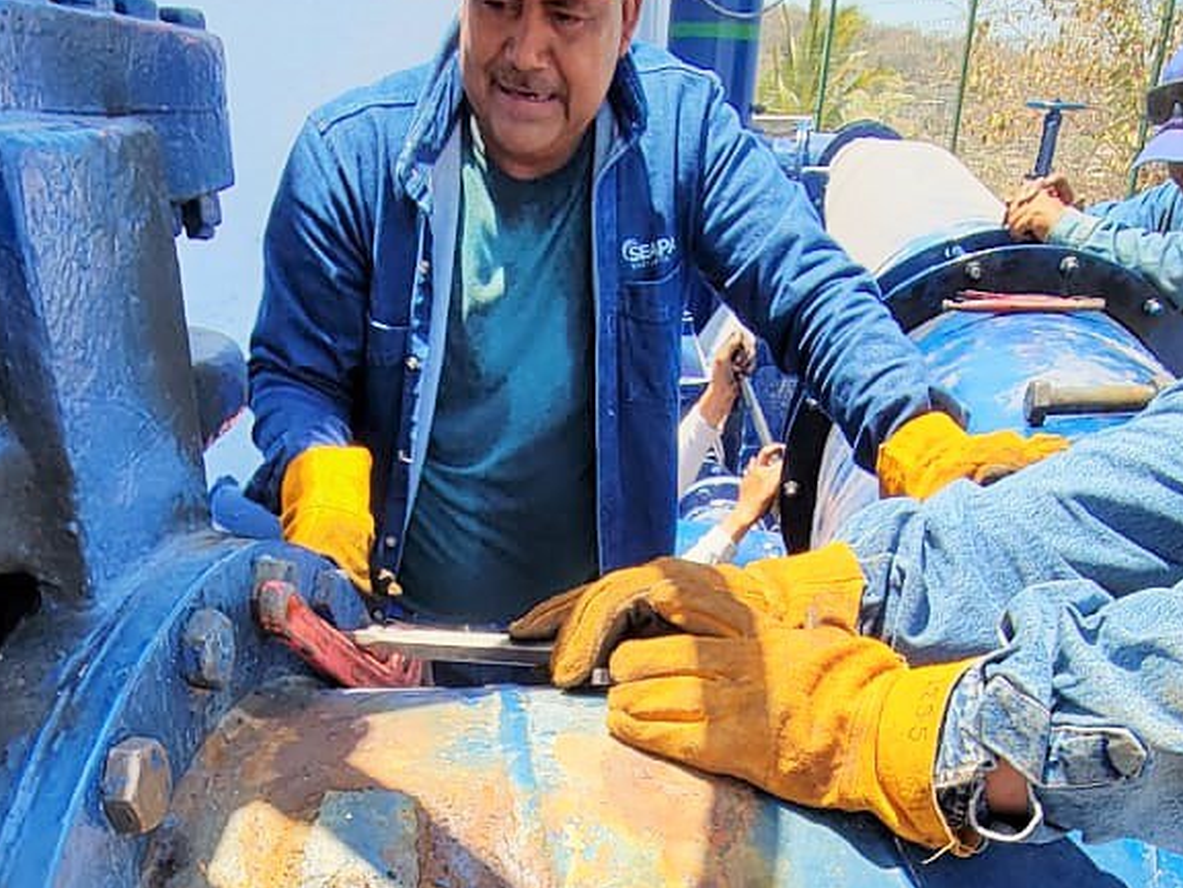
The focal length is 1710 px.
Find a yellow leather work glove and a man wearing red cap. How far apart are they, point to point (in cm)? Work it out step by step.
Yellow leather work glove: pixel (795, 720), depth: about 107.6 cm
Man wearing red cap: pixel (547, 272), depth: about 174.3 cm
Offset across the image: about 45.2 cm
Depth offset = 174.3 - 107.6 = 66.7 cm
Distance = sqrt(offset across the image^2 + depth offset^2) = sqrt(45.2^2 + 66.7^2) = 80.6 cm
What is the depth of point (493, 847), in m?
1.01
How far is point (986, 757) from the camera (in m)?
1.02
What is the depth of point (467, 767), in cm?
105.0
